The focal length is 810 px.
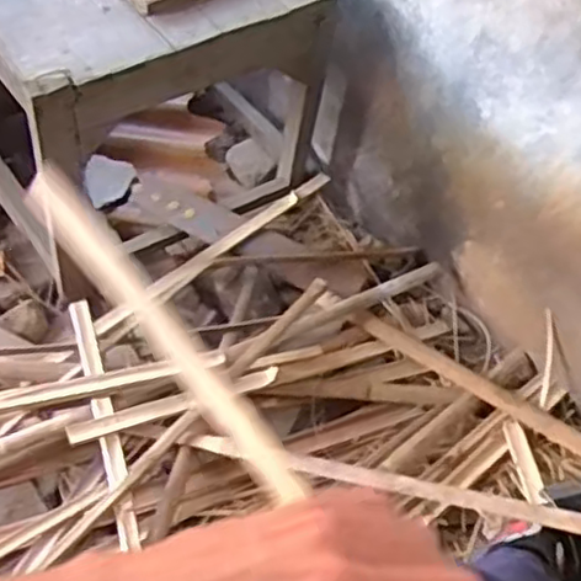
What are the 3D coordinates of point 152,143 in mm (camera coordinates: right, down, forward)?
(-242, -257, 1401)

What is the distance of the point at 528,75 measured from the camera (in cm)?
91.8

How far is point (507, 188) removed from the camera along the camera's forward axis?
3.388 feet

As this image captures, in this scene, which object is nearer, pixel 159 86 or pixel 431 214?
pixel 159 86

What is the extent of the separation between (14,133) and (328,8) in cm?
62.7

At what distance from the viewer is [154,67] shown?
92.7 centimetres

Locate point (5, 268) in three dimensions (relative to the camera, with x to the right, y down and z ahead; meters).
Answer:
(-0.416, -0.032, 1.176)

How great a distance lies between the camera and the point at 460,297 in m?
1.216

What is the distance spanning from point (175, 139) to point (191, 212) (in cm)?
22.6

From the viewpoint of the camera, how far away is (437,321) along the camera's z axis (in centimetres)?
121.1

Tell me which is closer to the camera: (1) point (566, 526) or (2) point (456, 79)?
(1) point (566, 526)

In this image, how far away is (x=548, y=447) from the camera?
3.524ft

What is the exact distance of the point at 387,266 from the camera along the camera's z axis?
124.9cm

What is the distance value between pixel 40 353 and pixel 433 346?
1.795 feet

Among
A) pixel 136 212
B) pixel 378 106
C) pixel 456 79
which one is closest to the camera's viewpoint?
pixel 456 79

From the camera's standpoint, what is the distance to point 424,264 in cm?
123.1

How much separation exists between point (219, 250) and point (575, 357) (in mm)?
511

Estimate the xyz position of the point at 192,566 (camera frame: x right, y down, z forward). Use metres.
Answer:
(-0.037, 0.104, 0.312)

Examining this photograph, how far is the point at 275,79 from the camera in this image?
1402 millimetres

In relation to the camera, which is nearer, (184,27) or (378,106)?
(184,27)

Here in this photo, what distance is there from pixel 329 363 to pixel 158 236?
0.332 meters

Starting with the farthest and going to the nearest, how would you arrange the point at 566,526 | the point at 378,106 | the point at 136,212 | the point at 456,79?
the point at 136,212 → the point at 378,106 → the point at 456,79 → the point at 566,526

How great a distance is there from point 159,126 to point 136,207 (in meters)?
0.181
